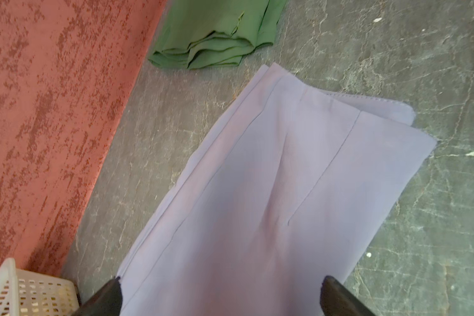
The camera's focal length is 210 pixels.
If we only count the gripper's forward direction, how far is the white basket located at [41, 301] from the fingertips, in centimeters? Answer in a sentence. The axial distance from the jaws to the white basket located at [41, 301] is 13.8cm.
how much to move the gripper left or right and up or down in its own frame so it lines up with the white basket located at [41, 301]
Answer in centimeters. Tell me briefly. Move 27.0cm left and 22.3cm down.
